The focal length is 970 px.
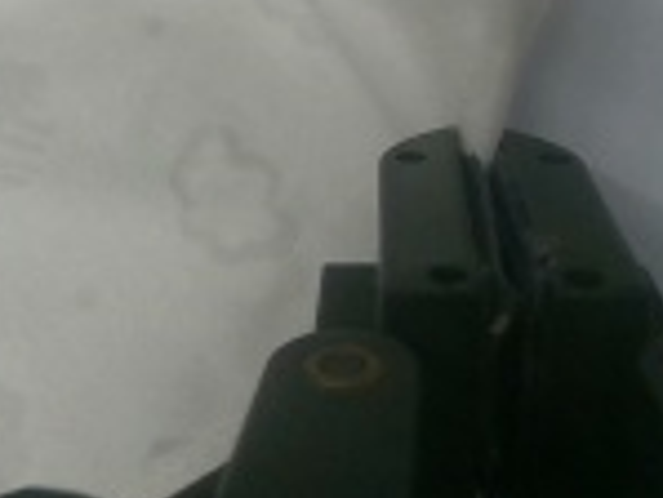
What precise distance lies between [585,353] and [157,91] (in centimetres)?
7.3

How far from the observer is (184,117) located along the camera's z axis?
12.6 centimetres

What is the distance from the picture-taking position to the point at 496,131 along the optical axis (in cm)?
10.4

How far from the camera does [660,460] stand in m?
0.067

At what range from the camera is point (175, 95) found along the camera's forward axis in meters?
0.126

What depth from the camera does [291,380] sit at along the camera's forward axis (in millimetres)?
72

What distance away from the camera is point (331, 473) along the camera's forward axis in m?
0.063

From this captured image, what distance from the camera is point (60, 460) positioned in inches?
4.08

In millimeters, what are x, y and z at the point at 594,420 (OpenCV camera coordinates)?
(21, 13, 76)

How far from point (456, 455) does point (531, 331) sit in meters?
0.012

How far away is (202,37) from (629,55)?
0.055 meters

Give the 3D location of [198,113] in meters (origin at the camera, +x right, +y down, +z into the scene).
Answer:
(-0.017, -0.018, 0.126)

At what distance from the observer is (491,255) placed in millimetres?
82

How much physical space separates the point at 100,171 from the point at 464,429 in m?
0.065

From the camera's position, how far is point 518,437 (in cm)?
8.0

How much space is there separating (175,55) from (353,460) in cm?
7.7

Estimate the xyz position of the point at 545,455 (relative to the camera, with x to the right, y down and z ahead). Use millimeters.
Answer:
(17, 16, 78)

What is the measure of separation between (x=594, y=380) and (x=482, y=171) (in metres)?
0.030
